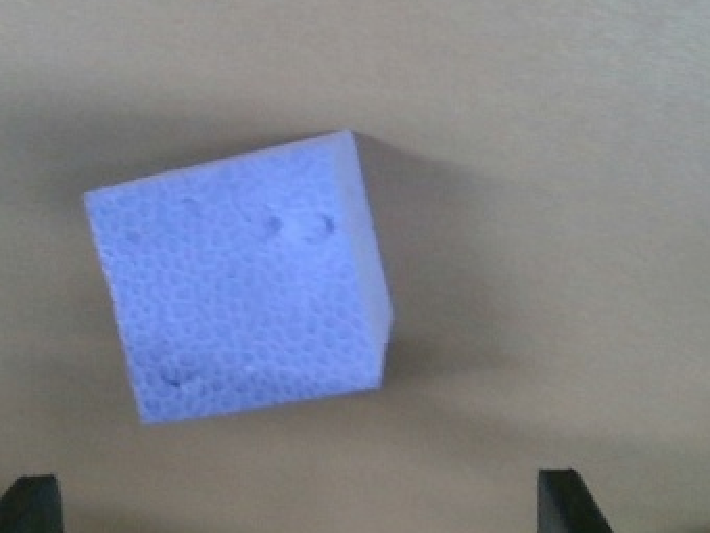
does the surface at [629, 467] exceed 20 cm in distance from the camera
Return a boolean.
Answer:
true
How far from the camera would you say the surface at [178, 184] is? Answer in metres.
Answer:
0.186
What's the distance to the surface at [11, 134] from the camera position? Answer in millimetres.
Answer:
248
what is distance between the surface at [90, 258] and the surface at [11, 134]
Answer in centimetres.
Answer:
4.5
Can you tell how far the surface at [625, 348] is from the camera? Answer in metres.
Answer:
0.247
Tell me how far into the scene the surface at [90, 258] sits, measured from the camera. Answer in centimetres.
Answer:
25.6
